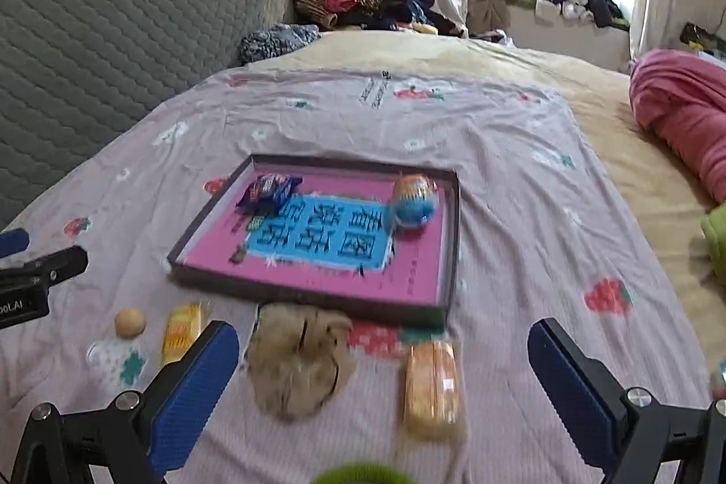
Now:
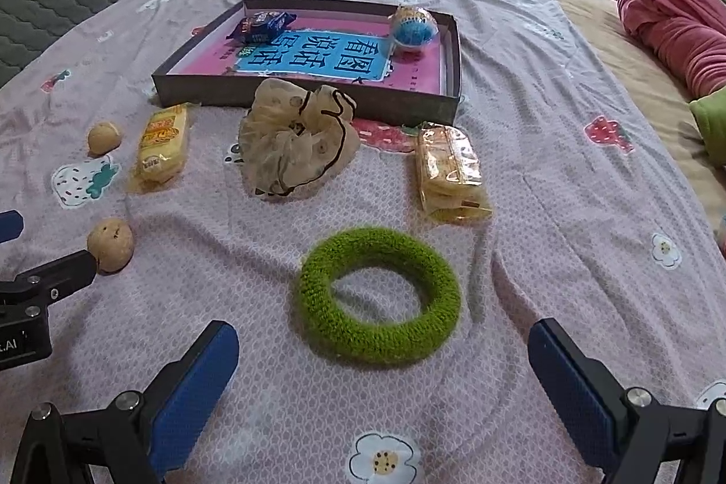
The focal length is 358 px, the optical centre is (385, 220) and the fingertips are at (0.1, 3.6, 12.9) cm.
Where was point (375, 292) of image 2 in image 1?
out of view
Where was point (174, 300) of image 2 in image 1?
out of view
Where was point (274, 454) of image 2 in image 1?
out of view
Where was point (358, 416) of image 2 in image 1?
out of view
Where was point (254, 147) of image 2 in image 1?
[262, 372]
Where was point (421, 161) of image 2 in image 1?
[408, 383]
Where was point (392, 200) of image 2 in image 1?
[382, 423]
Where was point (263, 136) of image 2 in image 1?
[267, 365]
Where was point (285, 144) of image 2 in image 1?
[286, 379]
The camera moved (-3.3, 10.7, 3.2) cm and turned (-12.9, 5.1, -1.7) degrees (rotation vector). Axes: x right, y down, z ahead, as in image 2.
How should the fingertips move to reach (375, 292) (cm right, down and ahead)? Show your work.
Match in image 1: out of view, so can't triangulate
Estimated depth ≈ 18.2 cm
Right of the camera = (x − centre x) × depth ÷ focal length = (375 − 385) × 18.2 ÷ 358 = -0.5 cm
Down from the camera = (y − centre y) × depth ÷ focal length = (292 − 220) × 18.2 ÷ 358 = 3.7 cm
From the fingertips = (right, down, depth) − fingertips = (-0.5, 3.7, 18.2) − (0.1, 3.6, 12.9) = (-0.6, 0.1, 5.3) cm
If I closed now, would that point be between the fingertips? no
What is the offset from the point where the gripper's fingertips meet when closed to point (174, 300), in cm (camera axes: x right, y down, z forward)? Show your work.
Match in image 1: out of view, so can't triangulate
Estimated depth ≈ 16.4 cm
Right of the camera ≈ -11.3 cm
Down from the camera ≈ 4.3 cm
From the fingertips = (right, down, depth) − fingertips = (-11.3, 4.3, 16.4) − (0.1, 3.6, 12.9) = (-11.4, 0.7, 3.5) cm
If I closed now, would that point be between the fingertips? no
